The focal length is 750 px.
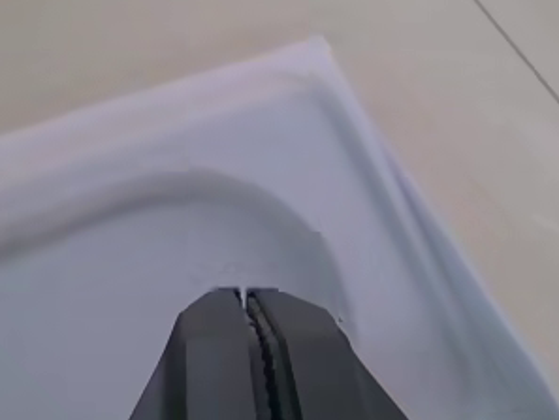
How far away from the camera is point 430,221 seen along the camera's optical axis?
0.542ft

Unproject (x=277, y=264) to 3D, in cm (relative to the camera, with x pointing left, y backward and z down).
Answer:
(0.1, -15.0, 1.1)

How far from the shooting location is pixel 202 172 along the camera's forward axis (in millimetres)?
156

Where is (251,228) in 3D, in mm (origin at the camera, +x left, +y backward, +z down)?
(6, -152, 4)

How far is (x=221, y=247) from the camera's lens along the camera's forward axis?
14.8cm

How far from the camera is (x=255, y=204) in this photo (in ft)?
0.511

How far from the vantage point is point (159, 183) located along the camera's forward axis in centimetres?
15.1

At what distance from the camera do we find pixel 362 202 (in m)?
0.166

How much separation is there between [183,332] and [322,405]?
0.69 inches

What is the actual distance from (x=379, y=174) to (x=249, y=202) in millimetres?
32

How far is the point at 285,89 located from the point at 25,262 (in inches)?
3.02

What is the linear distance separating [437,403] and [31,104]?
10.5 cm

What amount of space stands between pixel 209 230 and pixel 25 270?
0.123 feet

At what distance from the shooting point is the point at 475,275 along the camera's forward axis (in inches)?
6.29

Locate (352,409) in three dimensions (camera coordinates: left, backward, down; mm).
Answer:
(-7, -69, 19)

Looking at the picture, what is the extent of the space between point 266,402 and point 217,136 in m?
0.099

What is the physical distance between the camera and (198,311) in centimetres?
8.3

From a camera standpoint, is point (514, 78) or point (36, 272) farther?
point (514, 78)

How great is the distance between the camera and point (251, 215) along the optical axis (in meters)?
0.154

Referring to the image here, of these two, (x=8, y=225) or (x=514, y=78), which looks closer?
(x=8, y=225)
